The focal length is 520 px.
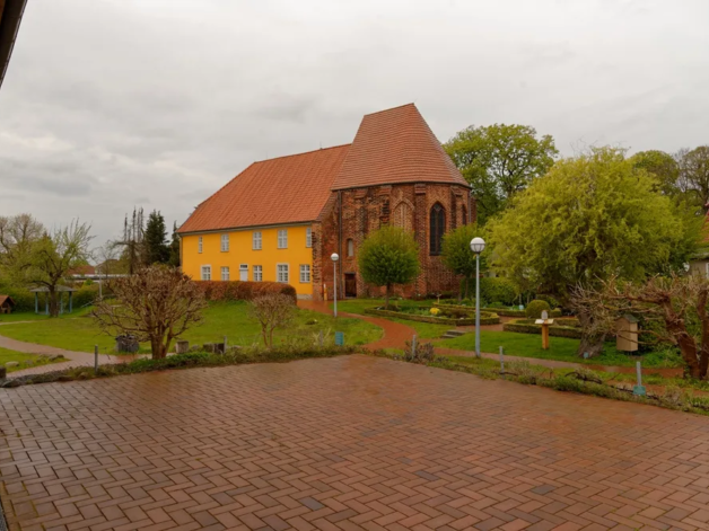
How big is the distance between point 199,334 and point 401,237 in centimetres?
1178

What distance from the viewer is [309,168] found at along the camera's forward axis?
41.3 metres

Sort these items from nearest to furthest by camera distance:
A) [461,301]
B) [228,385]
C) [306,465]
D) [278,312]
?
[306,465] → [228,385] → [278,312] → [461,301]

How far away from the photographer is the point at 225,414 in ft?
27.0

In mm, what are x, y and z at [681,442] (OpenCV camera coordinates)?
(4300, 2330, 6813)

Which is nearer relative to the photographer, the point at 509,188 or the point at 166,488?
the point at 166,488

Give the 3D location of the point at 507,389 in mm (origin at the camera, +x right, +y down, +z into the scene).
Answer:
(3047, 2471, 10356)

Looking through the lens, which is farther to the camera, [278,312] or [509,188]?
[509,188]

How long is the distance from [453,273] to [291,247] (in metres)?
11.4

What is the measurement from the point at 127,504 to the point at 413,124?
3463 cm

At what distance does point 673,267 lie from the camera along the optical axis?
2103cm

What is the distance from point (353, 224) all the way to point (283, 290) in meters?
9.04

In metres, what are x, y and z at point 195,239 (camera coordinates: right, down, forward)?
(-13.70, -2.25, 45.23)

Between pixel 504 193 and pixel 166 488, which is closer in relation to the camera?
pixel 166 488

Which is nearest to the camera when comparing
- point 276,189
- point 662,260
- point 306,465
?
point 306,465

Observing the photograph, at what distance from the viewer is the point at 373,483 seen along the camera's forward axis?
213 inches

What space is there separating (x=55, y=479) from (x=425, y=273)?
29.8 m

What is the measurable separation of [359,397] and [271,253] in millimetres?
29775

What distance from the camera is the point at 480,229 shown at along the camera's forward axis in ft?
95.7

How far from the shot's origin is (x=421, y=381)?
11117 mm

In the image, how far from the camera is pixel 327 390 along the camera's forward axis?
10.1 meters

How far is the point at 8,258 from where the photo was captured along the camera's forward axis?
147 feet

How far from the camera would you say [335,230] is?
120 ft
